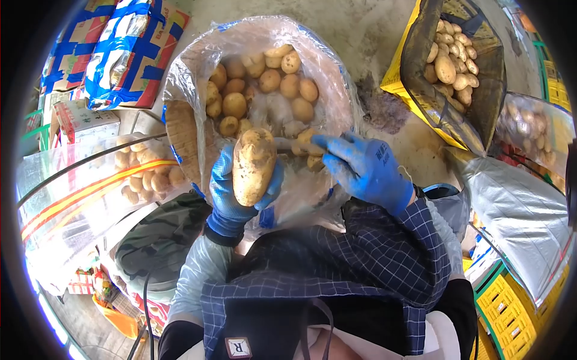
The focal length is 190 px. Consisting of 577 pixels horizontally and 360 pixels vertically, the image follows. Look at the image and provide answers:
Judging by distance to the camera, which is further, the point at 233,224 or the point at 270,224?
the point at 270,224

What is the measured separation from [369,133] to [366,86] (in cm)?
16.0

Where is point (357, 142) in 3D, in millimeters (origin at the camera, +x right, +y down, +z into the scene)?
(78, -57, 234)

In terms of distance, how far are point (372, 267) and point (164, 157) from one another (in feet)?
2.094

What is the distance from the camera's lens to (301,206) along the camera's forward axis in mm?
381

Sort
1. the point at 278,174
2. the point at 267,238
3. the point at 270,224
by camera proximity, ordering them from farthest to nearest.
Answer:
the point at 267,238 → the point at 270,224 → the point at 278,174

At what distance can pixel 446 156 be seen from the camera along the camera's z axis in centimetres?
57.8

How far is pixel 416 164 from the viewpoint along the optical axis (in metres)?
0.613

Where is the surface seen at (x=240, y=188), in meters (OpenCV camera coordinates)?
(-0.074, 0.004, 0.227)

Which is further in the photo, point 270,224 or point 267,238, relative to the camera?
point 267,238

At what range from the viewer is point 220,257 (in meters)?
0.277

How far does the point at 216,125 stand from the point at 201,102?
139 millimetres

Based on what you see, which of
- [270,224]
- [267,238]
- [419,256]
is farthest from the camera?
[267,238]

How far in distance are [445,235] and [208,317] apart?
1.267 feet

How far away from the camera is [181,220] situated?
1.200ft

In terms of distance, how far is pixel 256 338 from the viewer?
0.148 m

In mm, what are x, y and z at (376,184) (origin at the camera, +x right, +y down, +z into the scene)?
(102, -1, 230)

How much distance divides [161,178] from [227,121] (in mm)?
299

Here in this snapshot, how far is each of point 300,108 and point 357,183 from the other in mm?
369

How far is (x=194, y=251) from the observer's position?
270mm

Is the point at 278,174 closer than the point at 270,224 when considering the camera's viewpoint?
Yes

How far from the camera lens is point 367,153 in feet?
0.719

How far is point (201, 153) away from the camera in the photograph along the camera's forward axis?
1.336 feet
